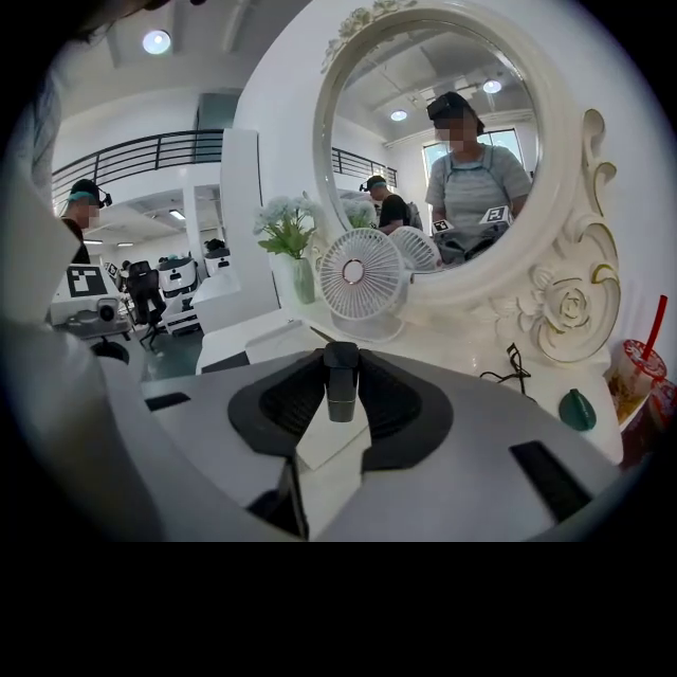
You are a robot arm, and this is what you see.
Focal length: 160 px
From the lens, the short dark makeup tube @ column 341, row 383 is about 95 mm away.
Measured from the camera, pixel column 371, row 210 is 505 mm away.
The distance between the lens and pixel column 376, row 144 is 3908 mm.
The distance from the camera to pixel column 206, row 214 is 2787 mm.
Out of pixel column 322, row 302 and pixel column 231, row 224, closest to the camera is pixel column 322, row 302.
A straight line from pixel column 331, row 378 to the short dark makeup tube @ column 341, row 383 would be 8 mm long.
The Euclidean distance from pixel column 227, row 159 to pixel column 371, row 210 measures 1114 mm.
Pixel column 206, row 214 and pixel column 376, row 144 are 4831 mm apart.
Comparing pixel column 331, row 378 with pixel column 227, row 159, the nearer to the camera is pixel column 331, row 378.
